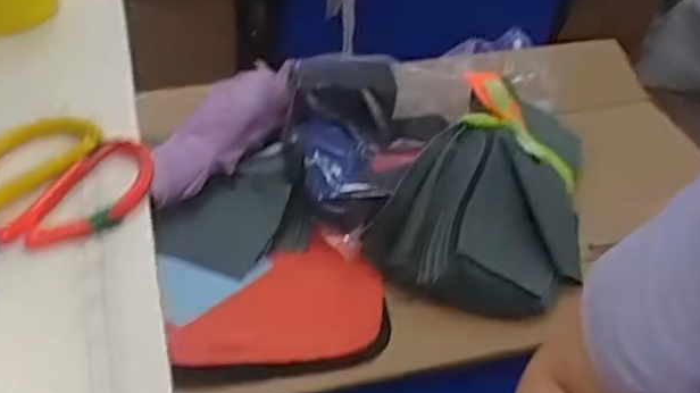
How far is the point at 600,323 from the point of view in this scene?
14.78 inches

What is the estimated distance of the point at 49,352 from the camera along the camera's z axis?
390 mm

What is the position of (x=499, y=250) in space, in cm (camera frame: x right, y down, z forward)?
(13.8, 5.0, 72.4)

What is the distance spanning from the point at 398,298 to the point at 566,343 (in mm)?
298

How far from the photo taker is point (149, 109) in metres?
0.88

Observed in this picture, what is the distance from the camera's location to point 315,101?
2.580 feet

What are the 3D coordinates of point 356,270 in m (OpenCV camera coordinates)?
(0.006, 0.069, 0.732)

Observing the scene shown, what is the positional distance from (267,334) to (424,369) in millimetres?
137

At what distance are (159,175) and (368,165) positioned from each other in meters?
0.20

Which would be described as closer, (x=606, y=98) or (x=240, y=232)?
(x=240, y=232)

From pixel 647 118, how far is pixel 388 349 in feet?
1.62

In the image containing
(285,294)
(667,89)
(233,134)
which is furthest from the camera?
(667,89)

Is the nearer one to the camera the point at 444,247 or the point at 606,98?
the point at 444,247

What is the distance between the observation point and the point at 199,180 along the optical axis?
2.555 feet

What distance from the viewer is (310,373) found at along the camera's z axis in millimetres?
649

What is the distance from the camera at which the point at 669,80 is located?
181.2cm

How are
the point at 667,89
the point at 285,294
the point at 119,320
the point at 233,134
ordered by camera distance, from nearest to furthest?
the point at 119,320 → the point at 285,294 → the point at 233,134 → the point at 667,89

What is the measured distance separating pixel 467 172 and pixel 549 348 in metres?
0.33

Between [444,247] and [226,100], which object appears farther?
[226,100]

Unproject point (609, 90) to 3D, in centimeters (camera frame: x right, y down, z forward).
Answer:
(32.5, -13.3, 97.7)

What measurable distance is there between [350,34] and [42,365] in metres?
1.28

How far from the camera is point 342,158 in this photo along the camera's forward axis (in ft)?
2.54

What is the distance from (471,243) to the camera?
0.72 metres
